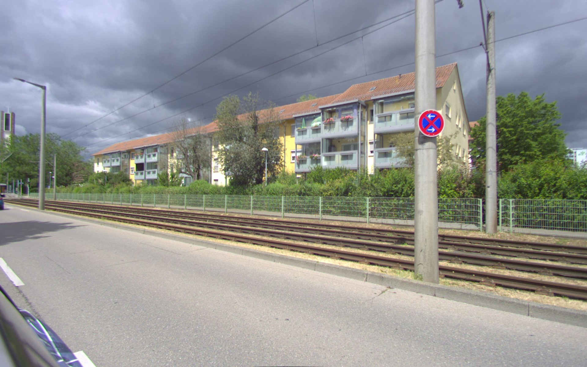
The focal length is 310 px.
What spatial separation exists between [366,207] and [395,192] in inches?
91.4

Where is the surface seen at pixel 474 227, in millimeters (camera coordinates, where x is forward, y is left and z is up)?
(11209, -6836, -1628)

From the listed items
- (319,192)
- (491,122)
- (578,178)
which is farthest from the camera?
(491,122)

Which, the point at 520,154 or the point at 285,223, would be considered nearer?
the point at 285,223

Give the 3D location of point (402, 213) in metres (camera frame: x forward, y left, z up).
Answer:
(14.45, -5.36, -1.42)

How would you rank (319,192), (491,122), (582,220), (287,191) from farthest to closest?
(491,122)
(287,191)
(319,192)
(582,220)

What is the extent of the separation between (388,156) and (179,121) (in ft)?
65.5

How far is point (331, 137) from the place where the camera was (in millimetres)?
25054

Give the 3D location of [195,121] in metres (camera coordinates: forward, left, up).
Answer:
(31.83, 9.74, 6.17)

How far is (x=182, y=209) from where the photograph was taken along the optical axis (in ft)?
76.6

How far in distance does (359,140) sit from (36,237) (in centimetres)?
2006

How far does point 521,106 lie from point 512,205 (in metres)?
39.6

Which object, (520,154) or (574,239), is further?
(520,154)

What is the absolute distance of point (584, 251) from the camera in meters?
7.62

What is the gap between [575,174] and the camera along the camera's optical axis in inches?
413

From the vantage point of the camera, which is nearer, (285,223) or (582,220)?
(582,220)

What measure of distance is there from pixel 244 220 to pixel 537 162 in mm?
12808

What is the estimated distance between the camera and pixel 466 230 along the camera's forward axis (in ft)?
35.1

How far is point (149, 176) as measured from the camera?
4809cm

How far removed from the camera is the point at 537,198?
939 cm

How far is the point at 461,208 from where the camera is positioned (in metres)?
12.8

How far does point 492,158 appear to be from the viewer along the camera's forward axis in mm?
39324

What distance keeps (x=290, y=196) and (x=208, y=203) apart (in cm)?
894
